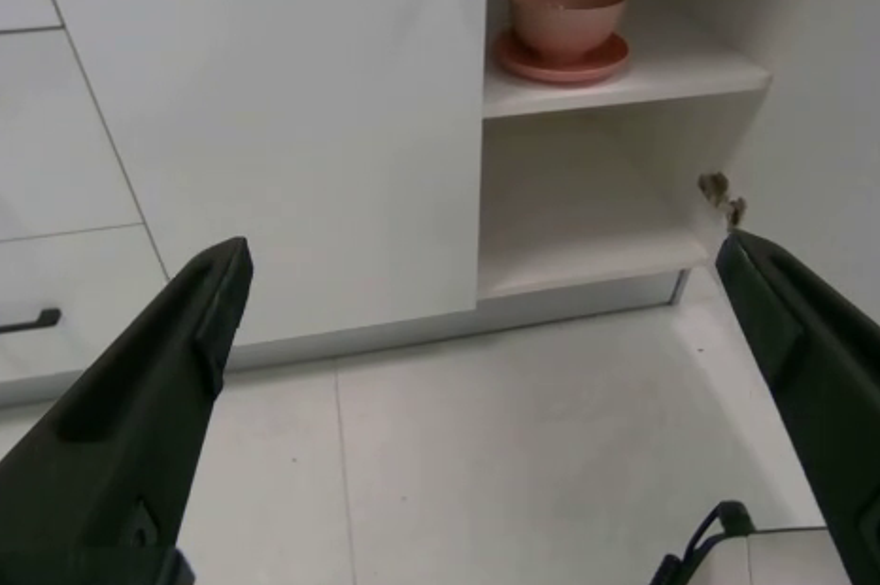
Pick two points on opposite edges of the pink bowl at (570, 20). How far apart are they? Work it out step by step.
Physical size ~ 12.5 cm
Edge pixels: (512, 20), (618, 20)
Apparent size = 618 - 512 = 106 px
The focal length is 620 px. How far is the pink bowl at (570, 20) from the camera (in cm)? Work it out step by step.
Depth = focal length * physical size / apparent size = 620 * 12.5 / 106 = 73.1 cm
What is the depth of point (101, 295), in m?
0.737
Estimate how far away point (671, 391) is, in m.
0.898
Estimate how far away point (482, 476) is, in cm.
80.6
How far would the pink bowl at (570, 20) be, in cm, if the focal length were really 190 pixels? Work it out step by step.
Depth = focal length * physical size / apparent size = 190 * 12.5 / 106 = 22.4 cm
